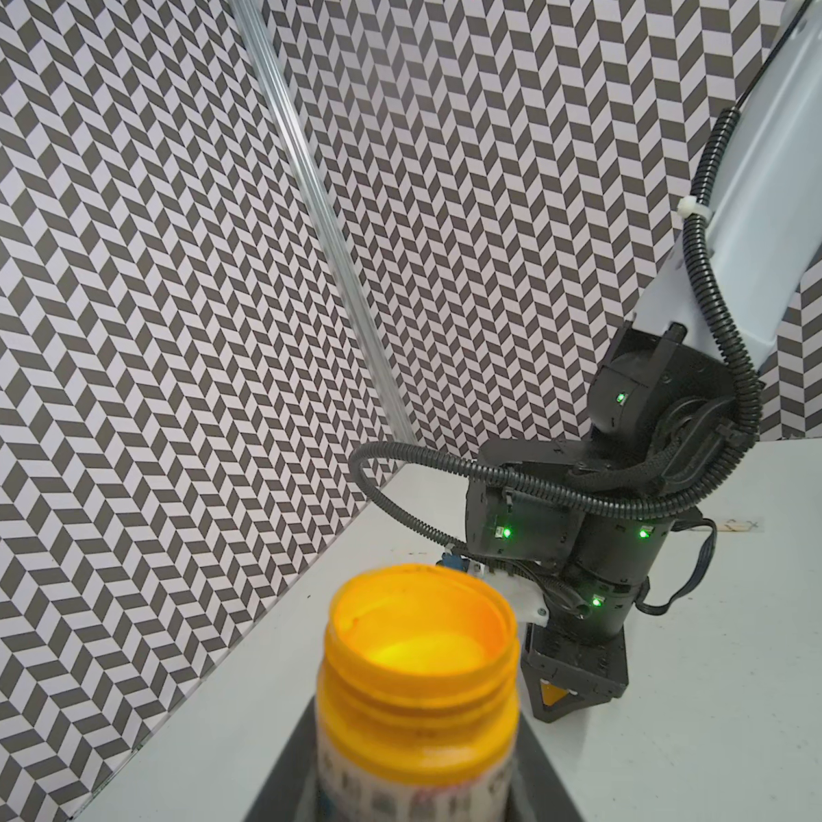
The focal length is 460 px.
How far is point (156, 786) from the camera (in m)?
0.475
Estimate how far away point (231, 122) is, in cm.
68.2
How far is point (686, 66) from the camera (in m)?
0.496
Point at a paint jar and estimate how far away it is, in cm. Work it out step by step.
Position in the image: (418, 669)
Opposite edges: (316, 693), (516, 693)
Size in pixels = 516 - 316 = 200 px
Real size ~ 3.0 cm
Depth = focal length * real size / size in pixels = 460 * 3.0 / 200 = 6.9 cm
